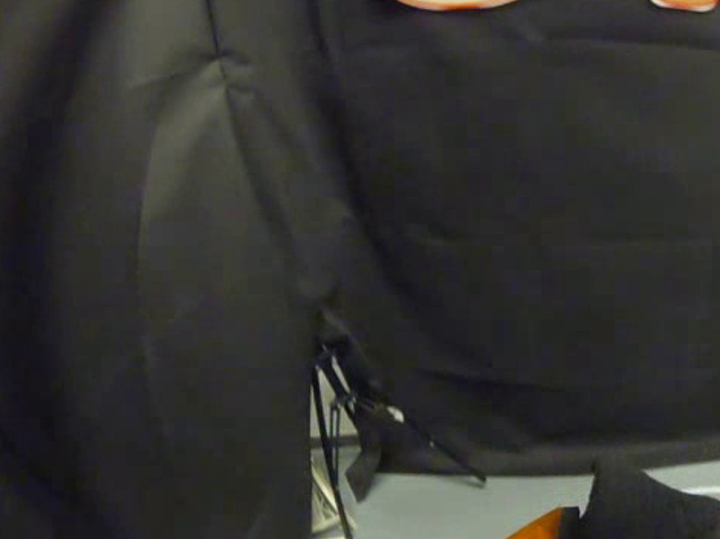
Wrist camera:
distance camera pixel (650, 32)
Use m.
0.53
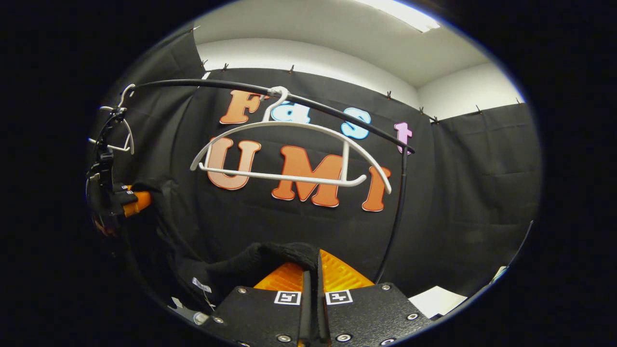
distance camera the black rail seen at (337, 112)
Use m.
0.32
